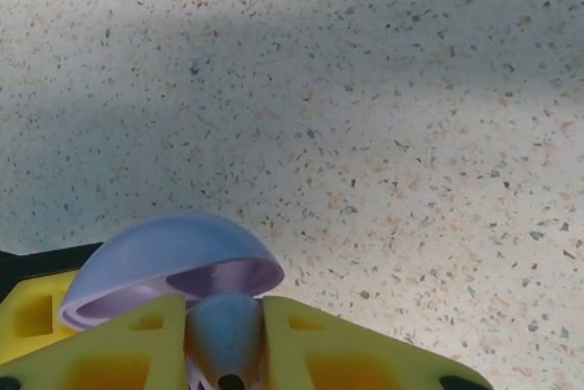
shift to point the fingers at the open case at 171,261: left 0.01 m, up 0.01 m
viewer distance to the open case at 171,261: 0.10 m
